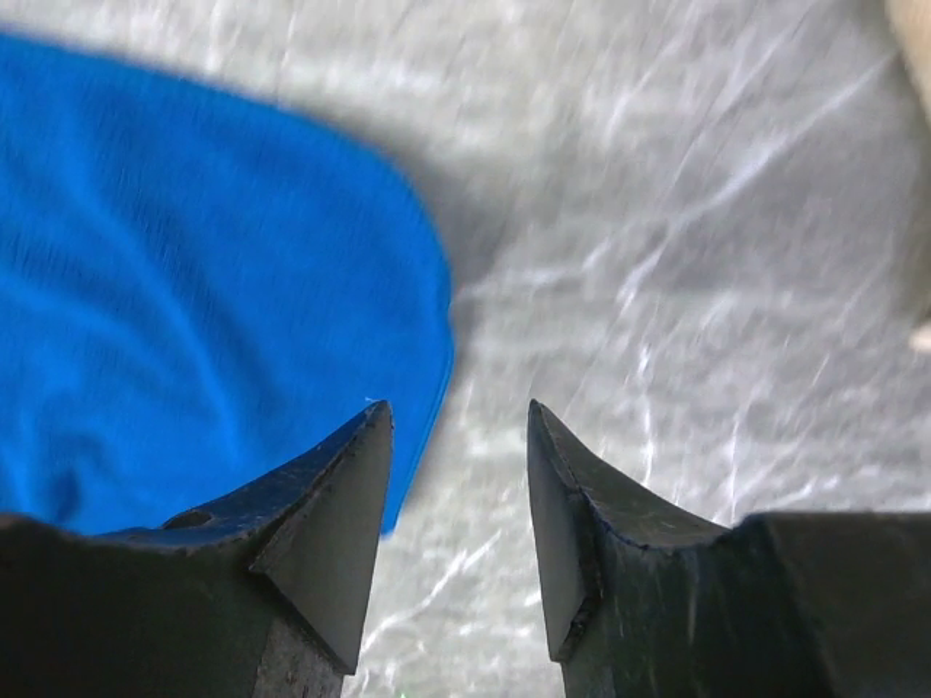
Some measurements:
### How far must the end effector move forward until its tips are level with the blue towel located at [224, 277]?
2.2 inches

### My fingers vs the blue towel: how far apart, left to right?
3.1 inches left

